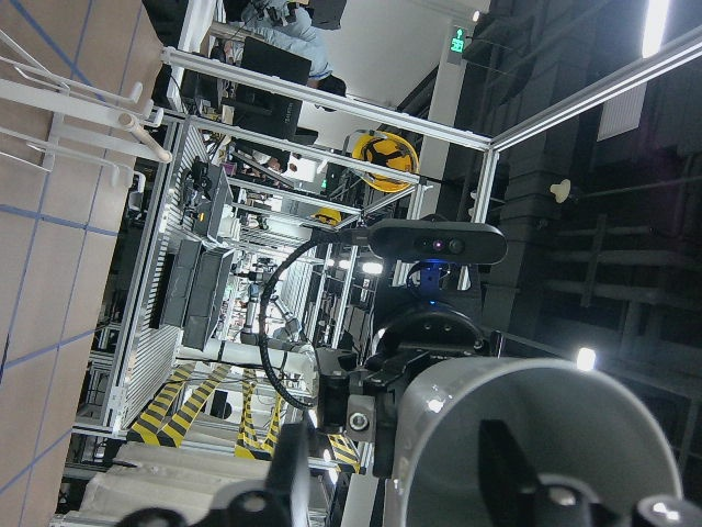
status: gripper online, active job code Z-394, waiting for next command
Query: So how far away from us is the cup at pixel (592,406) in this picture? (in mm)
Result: Roughly 168 mm.
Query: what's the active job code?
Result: the active job code is Z-394.
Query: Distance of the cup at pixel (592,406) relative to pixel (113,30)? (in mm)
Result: Roughly 1026 mm.
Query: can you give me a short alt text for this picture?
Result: a sideways view of an industrial workspace with metal frames, robotic equipment and a pale round container held up close.
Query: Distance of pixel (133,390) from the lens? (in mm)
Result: Roughly 1857 mm.
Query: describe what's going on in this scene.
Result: it's a sideways shot of a busy indoor workspace full of metal framing, cables and robotic gear. a pale, hollow round object is right up front by dark gripper parts, with a camera-like device on a cable behind it. farther back there are yellow hard hats, black and yellow striped tape and a tan floor with blue lines.
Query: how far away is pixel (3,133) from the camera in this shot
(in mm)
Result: Roughly 639 mm.
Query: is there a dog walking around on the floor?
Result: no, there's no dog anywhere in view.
